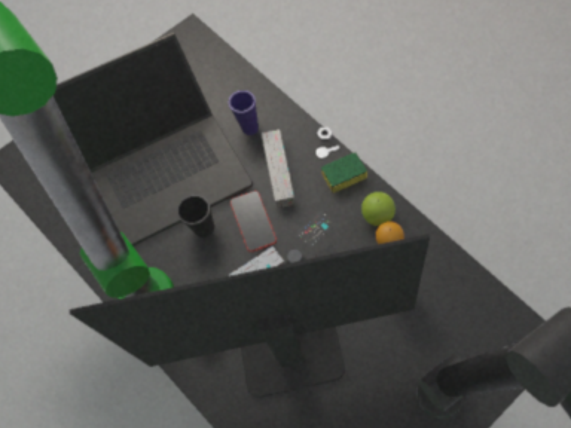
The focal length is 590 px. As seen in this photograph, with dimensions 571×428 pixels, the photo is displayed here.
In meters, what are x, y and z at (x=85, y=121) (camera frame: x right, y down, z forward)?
(-0.469, -0.212, 1.518)

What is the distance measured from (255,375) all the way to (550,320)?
0.79 m

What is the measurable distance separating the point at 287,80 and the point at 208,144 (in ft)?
3.50

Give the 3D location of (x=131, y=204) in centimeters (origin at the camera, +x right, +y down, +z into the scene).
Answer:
(-37.4, -1.7, 152.2)

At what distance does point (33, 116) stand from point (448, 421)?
94.0 centimetres

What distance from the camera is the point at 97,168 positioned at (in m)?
1.58

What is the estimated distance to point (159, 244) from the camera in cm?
147.4

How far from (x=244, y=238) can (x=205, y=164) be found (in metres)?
0.23

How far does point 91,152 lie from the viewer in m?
1.56

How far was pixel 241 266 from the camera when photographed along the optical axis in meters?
1.42

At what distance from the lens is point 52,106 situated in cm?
86.8

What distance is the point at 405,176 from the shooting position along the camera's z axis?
7.464ft

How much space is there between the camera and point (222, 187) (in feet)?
4.96

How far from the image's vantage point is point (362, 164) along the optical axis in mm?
1470
